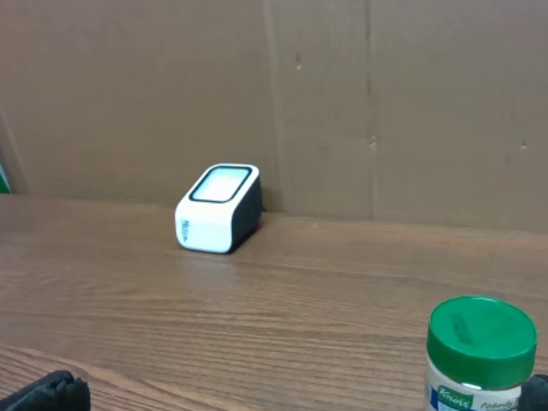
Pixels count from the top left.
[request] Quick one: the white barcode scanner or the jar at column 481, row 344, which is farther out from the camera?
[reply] Looking at the jar at column 481, row 344 and the white barcode scanner, the one further back is the white barcode scanner.
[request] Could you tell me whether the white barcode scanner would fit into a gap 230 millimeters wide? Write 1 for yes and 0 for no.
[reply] 1
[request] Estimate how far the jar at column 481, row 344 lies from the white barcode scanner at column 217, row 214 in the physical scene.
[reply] The estimated distance from the jar at column 481, row 344 to the white barcode scanner at column 217, row 214 is 390 millimeters.
